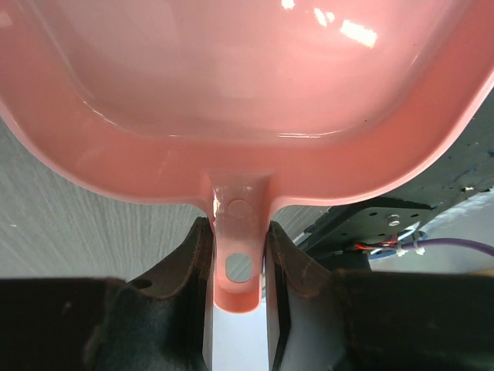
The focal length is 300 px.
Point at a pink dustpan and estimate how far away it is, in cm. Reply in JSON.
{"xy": [239, 110], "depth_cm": 12.6}
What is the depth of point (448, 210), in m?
0.25
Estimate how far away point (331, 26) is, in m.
0.10
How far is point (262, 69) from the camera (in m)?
0.11
